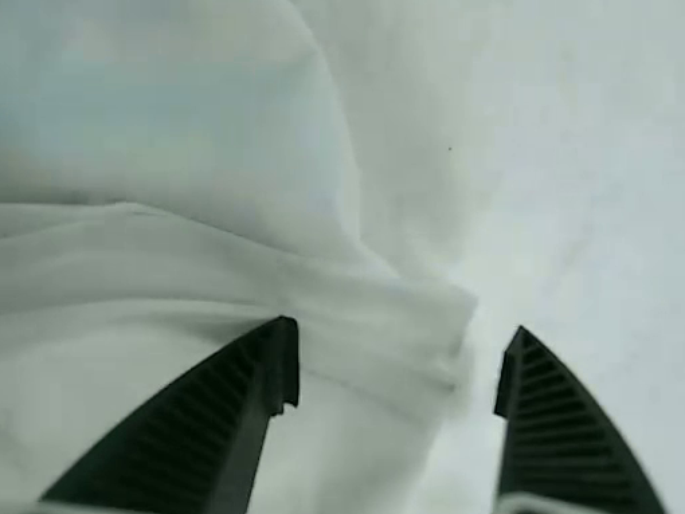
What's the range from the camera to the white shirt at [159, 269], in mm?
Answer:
138 mm.
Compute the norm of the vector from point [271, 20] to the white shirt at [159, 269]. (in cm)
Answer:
6.0 cm.
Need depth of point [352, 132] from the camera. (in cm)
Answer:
13.0 cm.
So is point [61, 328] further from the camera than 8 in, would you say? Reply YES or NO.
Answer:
NO.
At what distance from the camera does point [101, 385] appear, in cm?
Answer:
15.0 cm.
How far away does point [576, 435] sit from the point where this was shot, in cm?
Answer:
9.4 cm.
